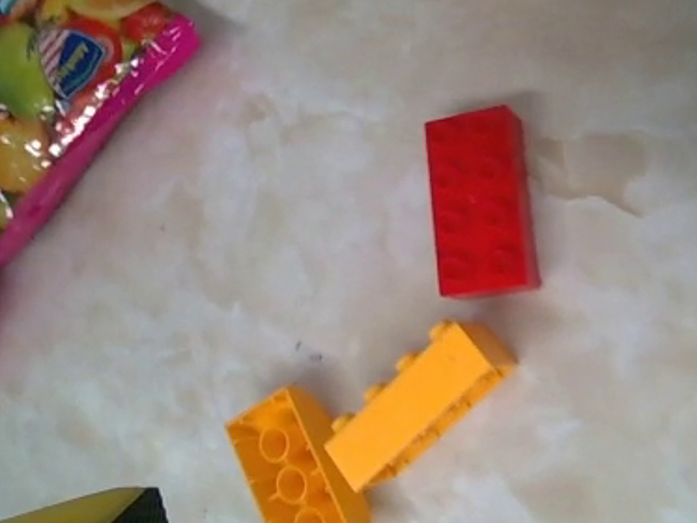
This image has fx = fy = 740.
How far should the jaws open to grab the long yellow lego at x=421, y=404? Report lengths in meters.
0.022

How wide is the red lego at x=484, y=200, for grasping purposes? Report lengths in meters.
0.034

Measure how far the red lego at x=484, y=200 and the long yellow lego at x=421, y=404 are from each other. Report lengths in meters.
0.071

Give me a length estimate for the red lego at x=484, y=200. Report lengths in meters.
0.065

